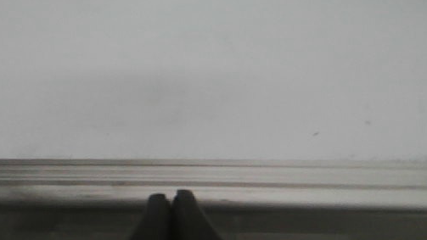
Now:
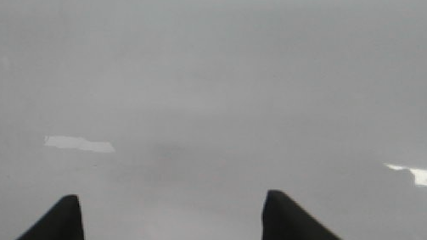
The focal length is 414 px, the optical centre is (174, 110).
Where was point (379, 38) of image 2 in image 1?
out of view
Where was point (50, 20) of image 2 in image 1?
out of view
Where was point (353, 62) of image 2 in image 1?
out of view
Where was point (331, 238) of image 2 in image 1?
on the gripper
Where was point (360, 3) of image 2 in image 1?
out of view
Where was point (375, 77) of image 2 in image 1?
out of view
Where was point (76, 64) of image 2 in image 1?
out of view
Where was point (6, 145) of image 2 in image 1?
out of view
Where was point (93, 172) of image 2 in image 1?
out of view
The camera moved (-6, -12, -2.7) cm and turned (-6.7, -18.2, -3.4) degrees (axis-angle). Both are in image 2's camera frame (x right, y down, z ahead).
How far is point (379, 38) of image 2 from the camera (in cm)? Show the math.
In image 1: out of view, so can't triangulate
Depth by eye ~ 20.3 cm
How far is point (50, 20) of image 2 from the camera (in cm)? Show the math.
In image 1: out of view, so can't triangulate
Depth by eye ~ 27.2 cm
